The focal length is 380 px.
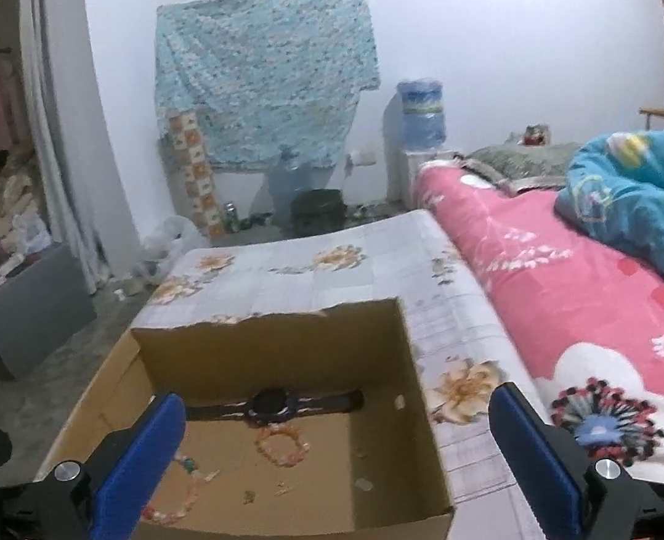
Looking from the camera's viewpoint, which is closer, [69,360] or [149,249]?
[69,360]

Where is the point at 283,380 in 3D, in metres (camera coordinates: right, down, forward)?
(-0.054, 0.122, 0.405)

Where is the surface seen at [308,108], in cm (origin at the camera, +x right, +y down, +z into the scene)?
(-13.5, -94.9, 208.3)

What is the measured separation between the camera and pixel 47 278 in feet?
4.361

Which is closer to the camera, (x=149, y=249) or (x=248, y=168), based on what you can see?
(x=149, y=249)

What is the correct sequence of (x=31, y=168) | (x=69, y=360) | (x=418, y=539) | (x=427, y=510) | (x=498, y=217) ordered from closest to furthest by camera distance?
(x=418, y=539) → (x=427, y=510) → (x=498, y=217) → (x=69, y=360) → (x=31, y=168)

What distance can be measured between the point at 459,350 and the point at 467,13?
218.8 cm

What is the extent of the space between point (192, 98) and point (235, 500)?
89.47 inches

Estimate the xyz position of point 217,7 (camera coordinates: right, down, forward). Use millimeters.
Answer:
(-671, -1560, 1776)

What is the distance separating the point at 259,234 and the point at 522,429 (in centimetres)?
217.4

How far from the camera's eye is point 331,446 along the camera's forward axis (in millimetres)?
345

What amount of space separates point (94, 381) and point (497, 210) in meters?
0.719

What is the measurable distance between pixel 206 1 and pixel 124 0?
0.502 meters

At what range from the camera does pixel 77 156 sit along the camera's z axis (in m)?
1.566

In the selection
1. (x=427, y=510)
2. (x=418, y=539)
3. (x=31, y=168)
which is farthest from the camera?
(x=31, y=168)

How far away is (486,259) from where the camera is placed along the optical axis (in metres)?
0.575

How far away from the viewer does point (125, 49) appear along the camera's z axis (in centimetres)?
162.7

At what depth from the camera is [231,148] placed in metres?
2.189

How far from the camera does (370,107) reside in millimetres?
2081

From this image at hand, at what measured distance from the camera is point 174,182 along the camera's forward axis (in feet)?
7.130

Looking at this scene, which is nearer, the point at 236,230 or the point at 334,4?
the point at 334,4

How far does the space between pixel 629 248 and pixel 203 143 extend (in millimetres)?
2126

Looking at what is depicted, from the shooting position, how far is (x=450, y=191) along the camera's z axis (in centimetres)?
81.9
